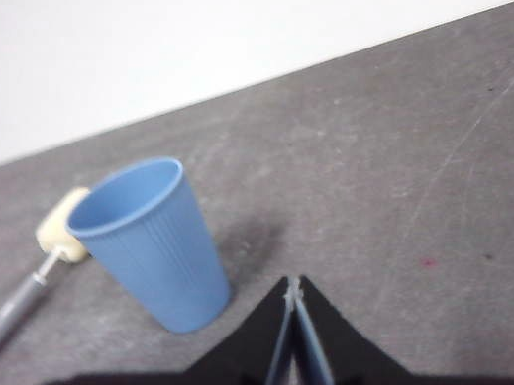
Tell me the distance from the viewpoint to the cup brush seen at (28, 282). Roughly is fine.
Answer:
approximately 422mm
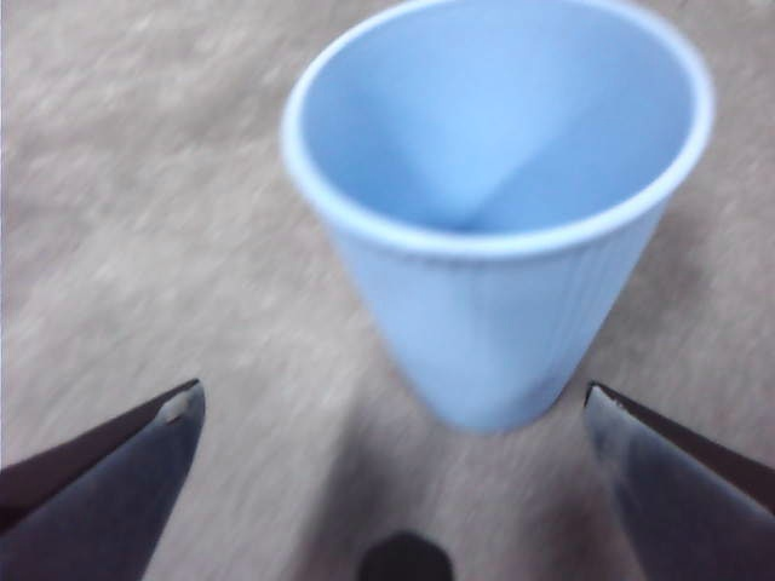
Tell me the distance from the viewpoint to the cup seen at (498, 206). Roughly is fine.
Answer:
approximately 174mm
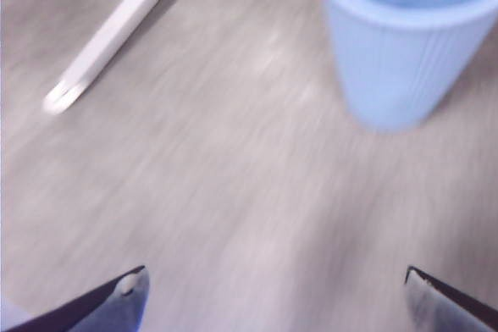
Tell me the distance from the viewpoint to the cup seen at (406, 59). Roughly is fine.
Answer:
approximately 170mm
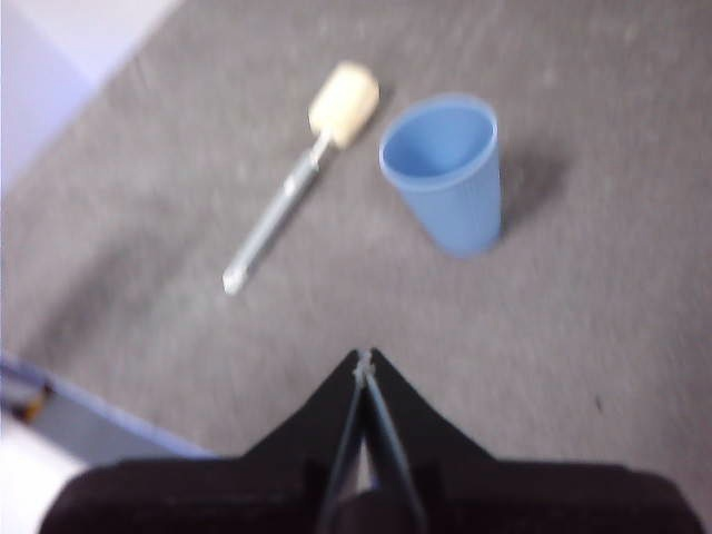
Tell me the distance from the viewpoint to the cup brush seen at (298, 169). Roughly is fine.
Answer:
approximately 518mm
